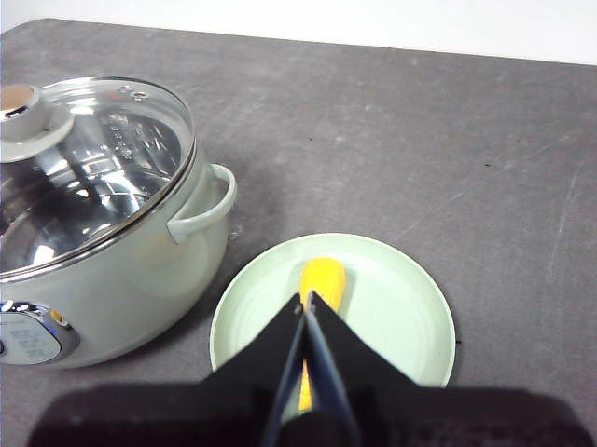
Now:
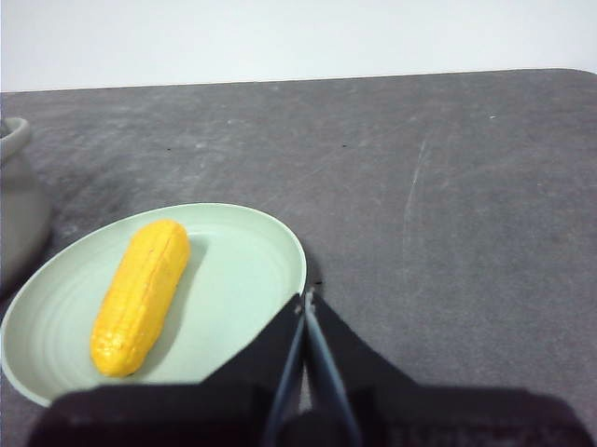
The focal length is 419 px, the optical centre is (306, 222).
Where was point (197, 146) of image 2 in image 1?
[337, 140]
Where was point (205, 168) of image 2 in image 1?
[347, 172]
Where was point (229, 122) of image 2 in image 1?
[367, 109]
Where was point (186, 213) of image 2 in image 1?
[340, 241]
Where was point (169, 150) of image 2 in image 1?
[311, 140]
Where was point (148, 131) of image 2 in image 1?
[289, 110]
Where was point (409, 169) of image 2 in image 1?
[556, 214]
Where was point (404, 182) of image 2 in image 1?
[549, 231]
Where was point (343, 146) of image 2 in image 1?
[487, 166]
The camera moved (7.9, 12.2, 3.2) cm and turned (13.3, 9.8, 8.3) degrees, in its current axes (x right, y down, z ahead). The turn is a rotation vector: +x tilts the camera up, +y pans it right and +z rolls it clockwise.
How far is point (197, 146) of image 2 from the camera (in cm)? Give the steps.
Match in image 1: (337, 140)
Lens distortion: small
Corrected for the turn = (337, 140) rotated by (-13.3, -9.8, -8.3) degrees = (260, 240)
Disparity in y = 240 - 146 = 94 px
Pixels from centre = 240 - 222 = 18 px
Depth = (focal length · move down - pixels from centre · move ahead) / disparity = (419 · 12.2 - 18 · 3.2) / 94 = (5111.8 - 57.6) / 94 = 5054.2 / 94 = 53.8 cm
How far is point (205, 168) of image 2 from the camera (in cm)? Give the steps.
Match in image 1: (347, 172)
Lens distortion: small
Corrected for the turn = (347, 172) rotated by (-13.3, -9.8, -8.3) degrees = (275, 269)
Disparity in y = 269 - 168 = 101 px
Pixels from centre = 269 - 222 = 47 px
Depth = (focal length · move down - pixels from centre · move ahead) / disparity = (419 · 12.2 - 47 · 3.2) / 101 = (5111.8 - 150.4) / 101 = 4961.4 / 101 = 49.1 cm
